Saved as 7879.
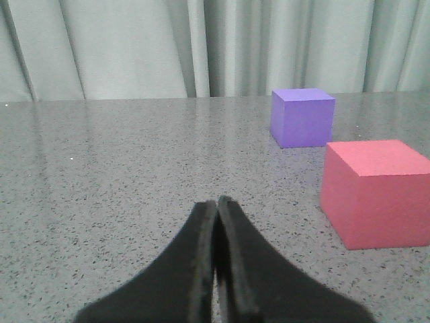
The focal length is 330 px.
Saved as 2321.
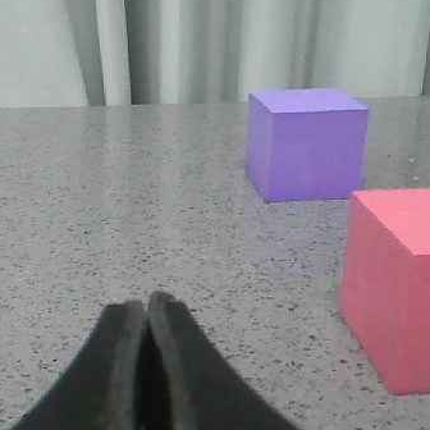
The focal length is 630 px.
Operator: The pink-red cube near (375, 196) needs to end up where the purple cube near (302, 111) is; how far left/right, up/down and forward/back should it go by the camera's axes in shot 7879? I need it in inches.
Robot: Left: 0.1 inches, up: 2.9 inches, forward: 6.7 inches
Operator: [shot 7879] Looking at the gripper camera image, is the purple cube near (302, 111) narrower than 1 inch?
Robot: No
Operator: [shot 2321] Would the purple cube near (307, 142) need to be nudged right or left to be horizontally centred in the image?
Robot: Left
